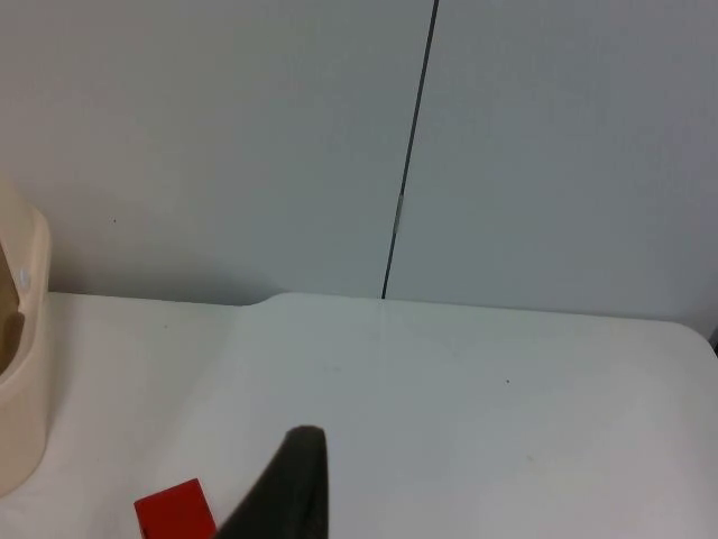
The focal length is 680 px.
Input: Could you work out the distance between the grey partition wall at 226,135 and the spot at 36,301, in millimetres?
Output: 219 mm
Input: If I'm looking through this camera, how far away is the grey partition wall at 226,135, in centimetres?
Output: 63 cm
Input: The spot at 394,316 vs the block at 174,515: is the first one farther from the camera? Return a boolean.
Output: true
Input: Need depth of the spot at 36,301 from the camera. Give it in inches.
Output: 21 in
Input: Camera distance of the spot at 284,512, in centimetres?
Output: 8 cm
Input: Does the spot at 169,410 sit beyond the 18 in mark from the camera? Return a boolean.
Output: true
